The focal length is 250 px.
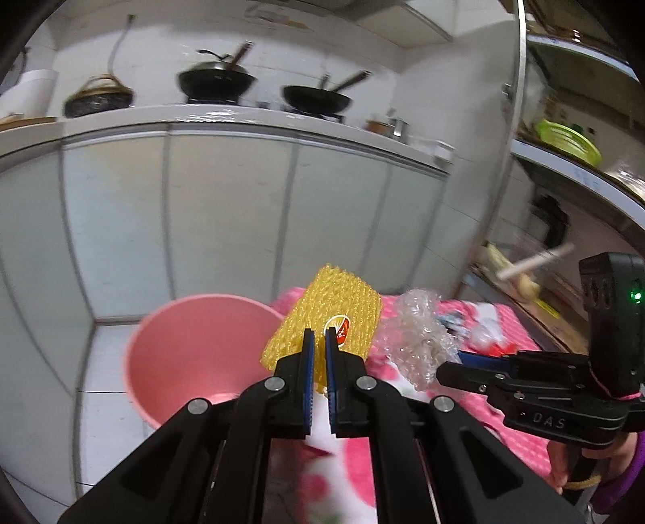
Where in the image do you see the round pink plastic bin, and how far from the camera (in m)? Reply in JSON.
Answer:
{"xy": [192, 355], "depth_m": 0.350}

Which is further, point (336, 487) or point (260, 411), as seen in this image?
point (336, 487)

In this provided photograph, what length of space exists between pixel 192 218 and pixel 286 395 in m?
0.748

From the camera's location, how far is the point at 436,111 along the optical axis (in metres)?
1.001

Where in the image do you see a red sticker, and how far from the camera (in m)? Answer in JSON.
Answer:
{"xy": [343, 330], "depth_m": 0.147}

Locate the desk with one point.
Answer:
(519, 439)

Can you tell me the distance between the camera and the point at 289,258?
36.25 inches

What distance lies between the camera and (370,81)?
3.745 feet

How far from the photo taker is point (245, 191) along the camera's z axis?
2.346ft

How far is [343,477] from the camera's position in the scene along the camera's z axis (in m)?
0.162

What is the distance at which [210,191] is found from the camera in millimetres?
666

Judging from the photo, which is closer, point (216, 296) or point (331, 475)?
point (331, 475)

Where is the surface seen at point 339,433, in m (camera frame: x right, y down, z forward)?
(0.006, 0.052, 0.069)

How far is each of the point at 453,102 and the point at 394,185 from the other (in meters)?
0.623

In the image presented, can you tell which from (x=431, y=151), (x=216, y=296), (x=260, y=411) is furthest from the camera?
(x=431, y=151)

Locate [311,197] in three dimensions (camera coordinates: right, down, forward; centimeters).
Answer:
(-3.4, -26.1, 82.2)

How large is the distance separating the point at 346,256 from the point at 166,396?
0.864m

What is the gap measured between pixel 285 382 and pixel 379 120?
60.13 inches

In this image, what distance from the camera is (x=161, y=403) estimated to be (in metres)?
0.249

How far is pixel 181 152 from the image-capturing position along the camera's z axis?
22.15 inches
